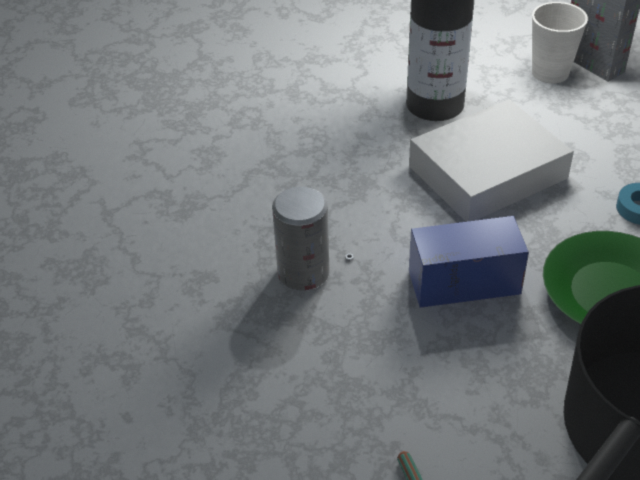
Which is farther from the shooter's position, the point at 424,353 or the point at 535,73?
the point at 535,73

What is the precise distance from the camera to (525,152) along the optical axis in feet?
4.380

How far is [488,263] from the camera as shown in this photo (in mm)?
1170

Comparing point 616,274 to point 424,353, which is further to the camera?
point 616,274

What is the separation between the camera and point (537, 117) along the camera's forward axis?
4.814ft

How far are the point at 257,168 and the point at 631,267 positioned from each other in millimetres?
523

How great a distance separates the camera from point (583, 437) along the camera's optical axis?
1.033m

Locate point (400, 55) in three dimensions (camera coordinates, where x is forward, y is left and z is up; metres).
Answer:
(1.589, -0.129, 0.297)

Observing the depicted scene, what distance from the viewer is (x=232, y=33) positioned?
1646 millimetres

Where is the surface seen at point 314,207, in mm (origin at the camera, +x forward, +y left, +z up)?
(1162, 6, 38)

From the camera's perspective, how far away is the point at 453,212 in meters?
1.327

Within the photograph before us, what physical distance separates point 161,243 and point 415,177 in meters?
0.362

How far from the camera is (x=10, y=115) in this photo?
150.2cm

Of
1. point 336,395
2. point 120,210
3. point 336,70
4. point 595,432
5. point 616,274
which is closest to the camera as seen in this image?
point 595,432

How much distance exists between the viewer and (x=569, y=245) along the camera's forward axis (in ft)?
4.105

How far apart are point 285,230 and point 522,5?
75.9cm

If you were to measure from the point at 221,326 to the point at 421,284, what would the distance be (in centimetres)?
24.6
